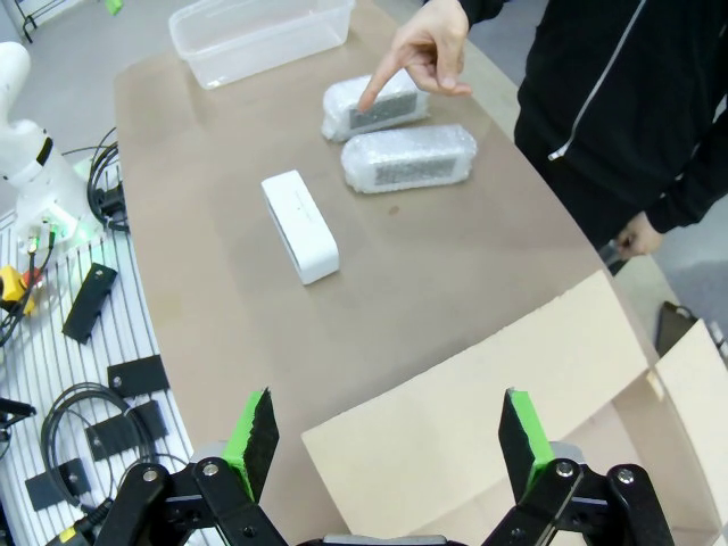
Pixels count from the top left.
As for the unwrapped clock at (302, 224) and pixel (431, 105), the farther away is pixel (431, 105).
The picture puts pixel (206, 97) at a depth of twenty-six inches.
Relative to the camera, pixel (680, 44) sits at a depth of fourteen inches.
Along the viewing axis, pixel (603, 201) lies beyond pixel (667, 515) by ten inches.
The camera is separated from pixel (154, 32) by eighty-six inches.
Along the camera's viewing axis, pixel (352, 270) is twenty inches out.
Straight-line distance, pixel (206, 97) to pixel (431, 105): sixteen inches.
